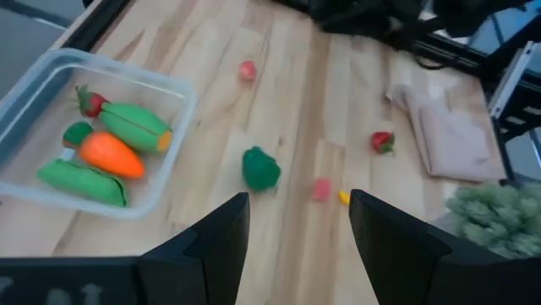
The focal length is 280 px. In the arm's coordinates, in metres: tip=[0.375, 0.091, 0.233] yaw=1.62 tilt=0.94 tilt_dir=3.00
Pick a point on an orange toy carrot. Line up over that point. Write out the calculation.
Orange toy carrot: pixel (104, 151)
Where the gripper would land: (229, 283)
Gap right in the image ≈ -0.151 m
Gap up in the image ≈ 0.120 m
Image right, in the arm's axes = (cos(yaw), sin(yaw)) = (cos(1.62), sin(1.62)) = (-0.049, 0.999)
Image up, in the arm's axes = (-sin(yaw), cos(yaw)) = (-0.999, -0.049)
Move = gap right × image right + gap up × image up = -0.151 × (-0.049, 0.999) + 0.120 × (-0.999, -0.049) = (-0.112, -0.157) m
Goal = tip + move = (0.375, 0.091) + (-0.112, -0.157) = (0.263, -0.066) m
Length of the move = √((-0.112)² + (-0.157)²) = 0.193 m
Lined up to begin with (within 0.02 m)? 0.193 ≥ 0.02, so no
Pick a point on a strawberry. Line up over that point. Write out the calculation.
Strawberry: pixel (90, 100)
Where the gripper would land: (229, 283)
Gap right in the image ≈ -0.187 m
Gap up in the image ≈ 0.187 m
Image right, in the arm's axes = (cos(yaw), sin(yaw)) = (cos(1.62), sin(1.62)) = (-0.049, 0.999)
Image up, in the arm's axes = (-sin(yaw), cos(yaw)) = (-0.999, -0.049)
Move = gap right × image right + gap up × image up = -0.187 × (-0.049, 0.999) + 0.187 × (-0.999, -0.049) = (-0.178, -0.196) m
Goal = tip + move = (0.375, 0.091) + (-0.178, -0.196) = (0.197, -0.105) m
Length of the move = √((-0.178)² + (-0.196)²) = 0.265 m
Lined up to begin with (within 0.02 m)? 0.265 ≥ 0.02, so no
